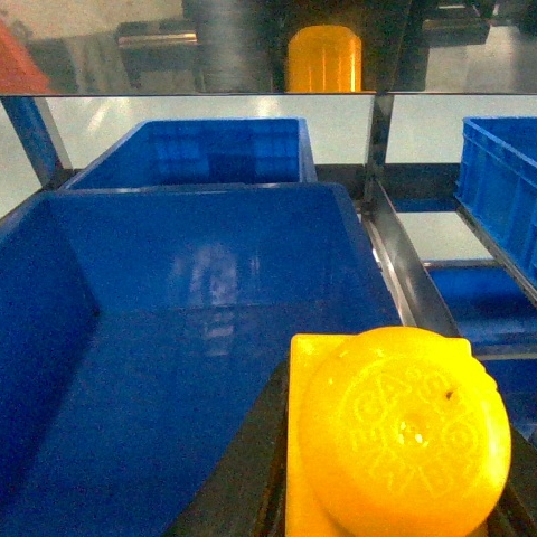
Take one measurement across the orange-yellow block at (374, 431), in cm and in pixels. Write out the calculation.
Actual size ≈ 3.3 cm
Opposite edges: (289, 431), (510, 431)
Size in pixels = 510 - 289 = 221 px
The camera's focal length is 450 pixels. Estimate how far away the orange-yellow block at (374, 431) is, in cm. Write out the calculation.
Depth = focal length × actual size / size in pixels = 450 × 3.3 / 221 = 6.7 cm
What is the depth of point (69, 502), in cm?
38.6
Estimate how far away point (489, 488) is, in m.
0.061
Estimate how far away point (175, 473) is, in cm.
40.9
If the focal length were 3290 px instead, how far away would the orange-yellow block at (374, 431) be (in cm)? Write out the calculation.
Depth = focal length × actual size / size in pixels = 3290 × 3.3 / 221 = 49.1 cm
